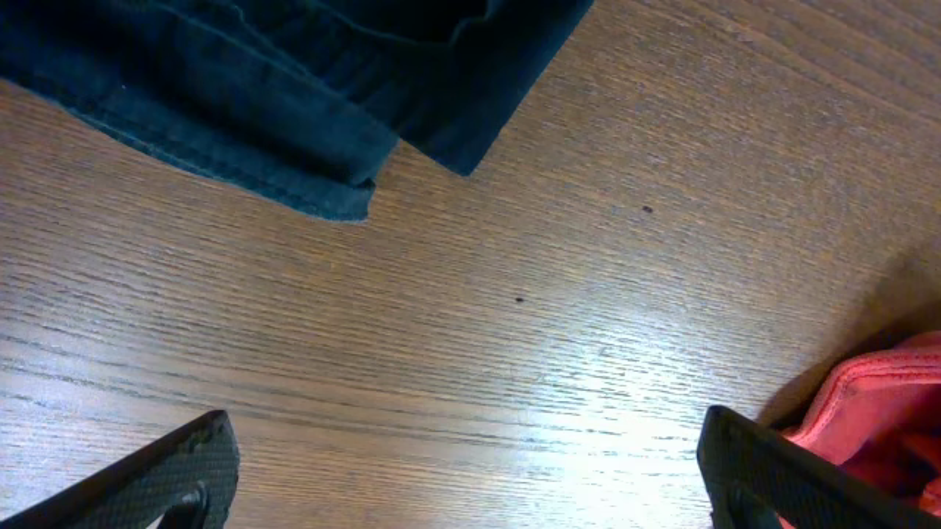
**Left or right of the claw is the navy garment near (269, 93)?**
left

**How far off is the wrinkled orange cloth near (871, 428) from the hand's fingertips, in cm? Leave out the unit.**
23.7

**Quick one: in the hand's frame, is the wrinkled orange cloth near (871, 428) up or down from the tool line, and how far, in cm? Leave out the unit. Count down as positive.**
9.8

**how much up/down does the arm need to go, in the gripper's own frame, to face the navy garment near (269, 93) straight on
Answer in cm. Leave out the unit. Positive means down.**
-6.1

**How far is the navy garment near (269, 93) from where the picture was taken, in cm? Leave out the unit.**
10.0

